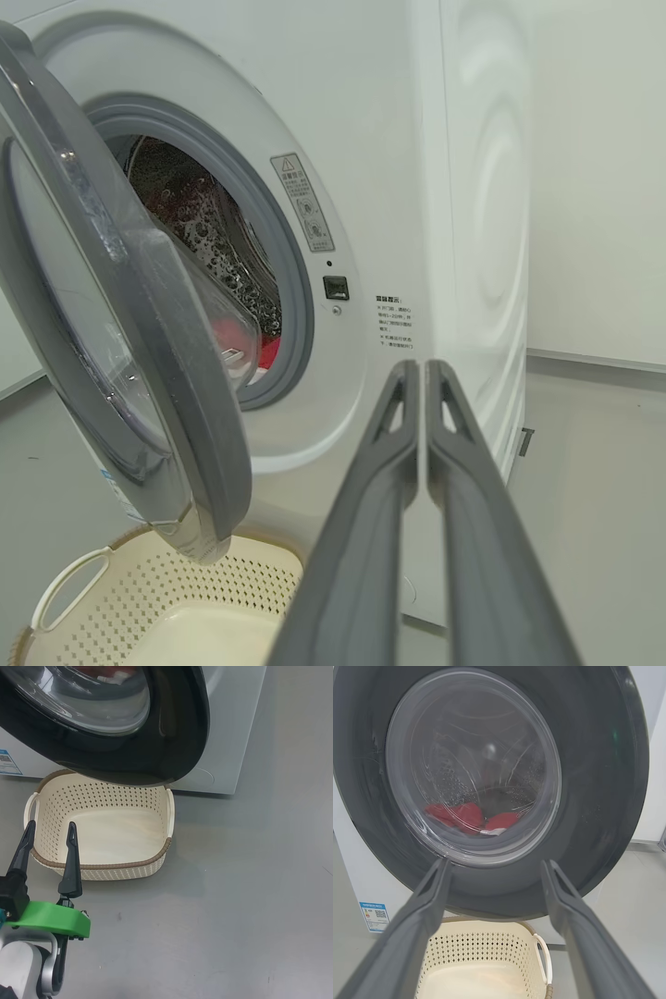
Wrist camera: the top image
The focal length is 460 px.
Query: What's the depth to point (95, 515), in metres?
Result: 0.894 metres
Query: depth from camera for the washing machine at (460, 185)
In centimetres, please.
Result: 35.2 centimetres
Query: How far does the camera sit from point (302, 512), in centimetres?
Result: 54.5 centimetres
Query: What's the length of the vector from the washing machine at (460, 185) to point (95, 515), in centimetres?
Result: 88.6 centimetres
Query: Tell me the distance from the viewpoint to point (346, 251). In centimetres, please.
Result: 37.5 centimetres
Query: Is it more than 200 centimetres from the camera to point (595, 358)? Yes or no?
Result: No
